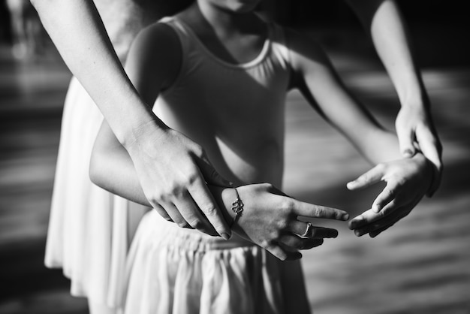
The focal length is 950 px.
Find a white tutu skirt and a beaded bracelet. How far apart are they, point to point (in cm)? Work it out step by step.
White tutu skirt: at (88, 211), depth ≈ 165.8 cm
Beaded bracelet: at (236, 207), depth ≈ 113.8 cm
Difference across the image ≈ 26.0 cm
Depth difference = 165.8 − 113.8 = 52.0 cm
Straight-line distance = √(difference across the image² + depth difference²) = √(26.0² + 52.0²) = 58.1 cm
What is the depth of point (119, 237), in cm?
157.5
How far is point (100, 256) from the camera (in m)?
1.609
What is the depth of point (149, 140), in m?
1.132
